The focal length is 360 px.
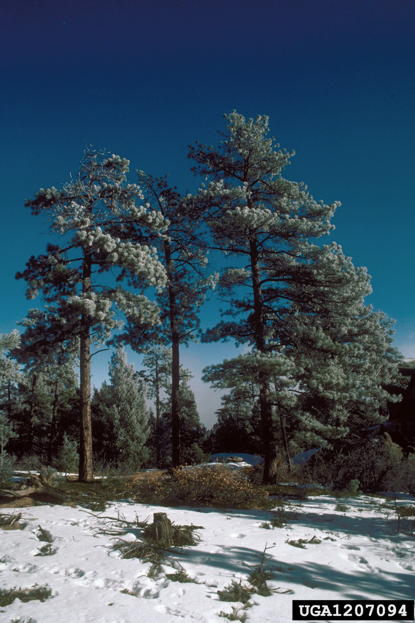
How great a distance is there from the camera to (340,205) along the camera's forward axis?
41.1ft

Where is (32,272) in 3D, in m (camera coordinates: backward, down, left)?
(-12.84, -1.41, 6.28)

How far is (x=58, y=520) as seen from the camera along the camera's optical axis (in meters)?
6.18

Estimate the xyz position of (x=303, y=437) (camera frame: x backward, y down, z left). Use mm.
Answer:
(-11070, 3888, -2971)

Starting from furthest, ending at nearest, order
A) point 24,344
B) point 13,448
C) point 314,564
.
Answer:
point 13,448, point 24,344, point 314,564

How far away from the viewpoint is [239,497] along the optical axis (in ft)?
29.4

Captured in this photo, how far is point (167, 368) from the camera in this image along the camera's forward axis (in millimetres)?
33438

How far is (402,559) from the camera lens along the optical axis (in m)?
5.07

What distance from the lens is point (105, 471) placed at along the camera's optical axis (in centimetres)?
1555

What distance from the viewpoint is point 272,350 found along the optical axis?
12.0 meters

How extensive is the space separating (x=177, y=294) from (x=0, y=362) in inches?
326

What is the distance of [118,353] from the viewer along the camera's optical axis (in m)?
34.3

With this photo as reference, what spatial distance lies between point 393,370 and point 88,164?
19506mm

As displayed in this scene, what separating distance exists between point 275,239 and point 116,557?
11.3 meters

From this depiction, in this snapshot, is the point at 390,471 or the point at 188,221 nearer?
the point at 390,471

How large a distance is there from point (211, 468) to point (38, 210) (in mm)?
11070

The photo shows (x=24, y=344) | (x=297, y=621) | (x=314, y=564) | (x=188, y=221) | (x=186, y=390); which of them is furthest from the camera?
(x=186, y=390)

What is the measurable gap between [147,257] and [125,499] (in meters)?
8.01

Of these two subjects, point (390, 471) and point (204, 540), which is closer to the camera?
point (204, 540)

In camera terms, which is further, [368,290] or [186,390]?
[186,390]

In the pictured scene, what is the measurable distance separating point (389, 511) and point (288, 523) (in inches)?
123

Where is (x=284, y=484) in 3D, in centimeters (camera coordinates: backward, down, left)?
(-1300, 631, -280)

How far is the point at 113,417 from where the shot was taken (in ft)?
90.0
